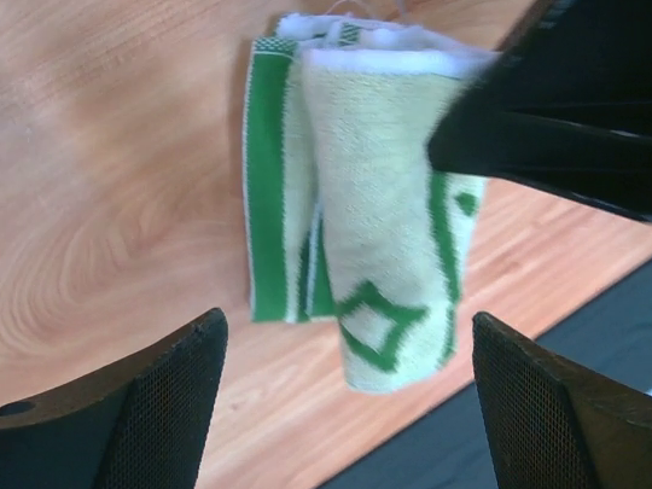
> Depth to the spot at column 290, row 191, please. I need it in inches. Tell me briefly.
Looks like 7.2 inches.
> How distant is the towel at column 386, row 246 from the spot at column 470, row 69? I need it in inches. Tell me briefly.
~2.4 inches
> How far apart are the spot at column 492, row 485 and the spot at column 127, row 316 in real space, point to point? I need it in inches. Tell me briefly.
About 10.5 inches, straight-line.
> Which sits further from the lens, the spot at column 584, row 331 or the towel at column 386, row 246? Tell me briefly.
The spot at column 584, row 331, by depth.
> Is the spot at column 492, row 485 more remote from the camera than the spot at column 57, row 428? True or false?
true
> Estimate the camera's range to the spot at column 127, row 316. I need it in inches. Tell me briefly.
7.6 inches, roughly.
